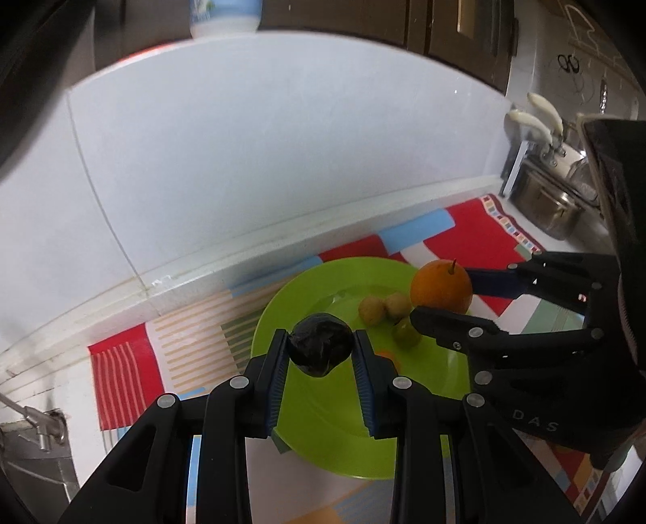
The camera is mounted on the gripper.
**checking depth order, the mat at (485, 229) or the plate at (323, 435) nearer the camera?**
the plate

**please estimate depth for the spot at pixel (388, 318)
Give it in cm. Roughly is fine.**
23cm

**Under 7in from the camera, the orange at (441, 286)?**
yes

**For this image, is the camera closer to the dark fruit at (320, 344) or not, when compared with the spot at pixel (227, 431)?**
no

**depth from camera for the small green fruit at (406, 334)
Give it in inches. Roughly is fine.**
8in

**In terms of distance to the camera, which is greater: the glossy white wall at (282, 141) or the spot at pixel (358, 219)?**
the spot at pixel (358, 219)

